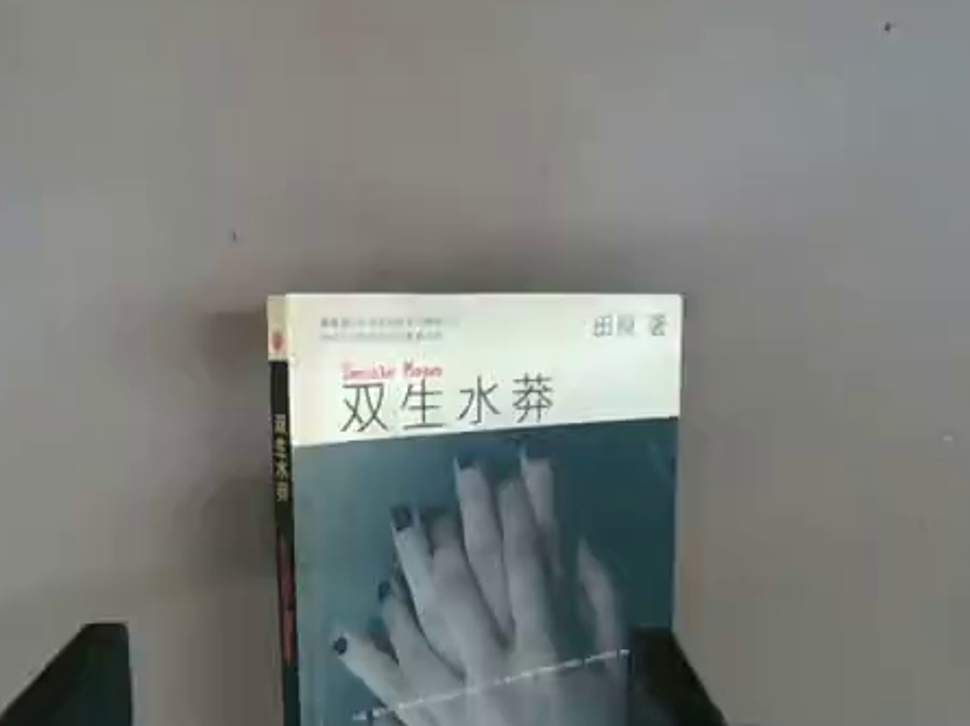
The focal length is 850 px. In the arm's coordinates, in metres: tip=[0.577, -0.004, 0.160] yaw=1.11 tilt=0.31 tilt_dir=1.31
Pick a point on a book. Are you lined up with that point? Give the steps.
Book: at (476, 445)
Going straight down, the gripper lands at: (295, 497)
Gap right in the picture ~ 0.068 m
Gap up in the picture ~ 0.011 m
Picture right, in the arm's axes = (cos(yaw), sin(yaw)) = (cos(1.11), sin(1.11)) = (0.445, 0.896)
Picture up, in the arm's axes = (-sin(yaw), cos(yaw)) = (-0.896, 0.445)
Move = gap right * picture right + gap up * picture up = 0.068 * (0.445, 0.896) + 0.011 * (-0.896, 0.445) = (0.020, 0.066) m
Goal = tip + move = (0.577, -0.004) + (0.020, 0.066) = (0.597, 0.062) m
Length of the move = sqrt(0.020**2 + 0.066**2) = 0.069 m
Lined up (within 0.02 m)? 0.069 >= 0.02, so no
